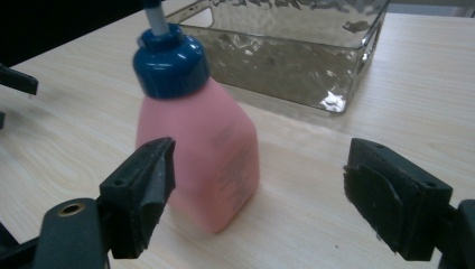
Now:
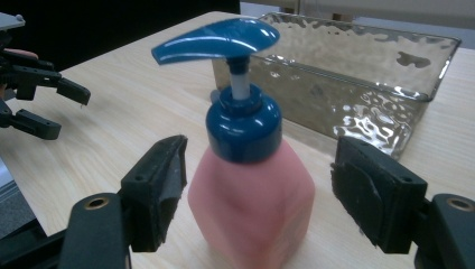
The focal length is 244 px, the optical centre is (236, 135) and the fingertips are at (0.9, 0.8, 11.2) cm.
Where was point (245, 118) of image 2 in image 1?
[168, 53]
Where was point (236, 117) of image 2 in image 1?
[159, 52]
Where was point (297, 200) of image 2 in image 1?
[234, 137]
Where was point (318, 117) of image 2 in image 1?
[270, 81]
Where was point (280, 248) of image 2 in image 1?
[227, 189]
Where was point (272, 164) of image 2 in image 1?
[202, 100]
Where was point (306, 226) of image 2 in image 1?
[257, 174]
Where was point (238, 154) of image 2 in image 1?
[166, 89]
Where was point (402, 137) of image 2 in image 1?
[346, 90]
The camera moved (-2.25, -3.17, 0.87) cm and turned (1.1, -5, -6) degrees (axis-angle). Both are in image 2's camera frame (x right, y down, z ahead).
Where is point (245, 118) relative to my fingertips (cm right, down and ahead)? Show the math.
Match in image 1: (168, 53)
Lens distortion: small
With the camera's turn undone = (168, 53) rotated by (-1.1, 5, 6) degrees = (199, 54)
Shift in y = 54 - 118 = -64 px
Pixels from centre = 54 - 135 = -81 px
Depth = (focal length * move down - pixels from centre * move ahead) / shift = (244 * (-3.17) - (-81) * 0.87) / (-64) = (-773.48 - (-70.47)) / (-64) = -703.01 / (-64) = 11.0 cm
Right of the camera = (x - centre x) * depth / focal length = (245 - 236) * 11.0 / 244 = 0.4 cm
Down from the camera = (y - centre y) * depth / focal length = (118 - 135) * 11.0 / 244 = -0.8 cm
Offset = (right, down, depth) - fingertips = (0.4, -0.8, 11.0) - (0.9, 0.8, 11.2) = (-0.5, -1.6, -0.2) cm
Between the fingers? maybe
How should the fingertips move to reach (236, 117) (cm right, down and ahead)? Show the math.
Match in image 1: (159, 52)
Lens distortion: small
With the camera's turn undone = (159, 52) rotated by (-1.1, 5, 6) degrees = (191, 53)
Shift in y = 53 - 117 = -64 px
Pixels from centre = 53 - 135 = -82 px
Depth = (focal length * move down - pixels from centre * move ahead) / shift = (244 * (-3.17) - (-82) * 0.87) / (-64) = (-773.48 - (-71.34)) / (-64) = -702.14 / (-64) = 11.0 cm
Right of the camera = (x - centre x) * depth / focal length = (236 - 236) * 11.0 / 244 = 0.0 cm
Down from the camera = (y - centre y) * depth / focal length = (117 - 135) * 11.0 / 244 = -0.8 cm
Offset = (right, down, depth) - fingertips = (0.0, -0.8, 11.0) - (0.9, 0.8, 11.2) = (-0.9, -1.6, -0.2) cm
Between the fingers? maybe
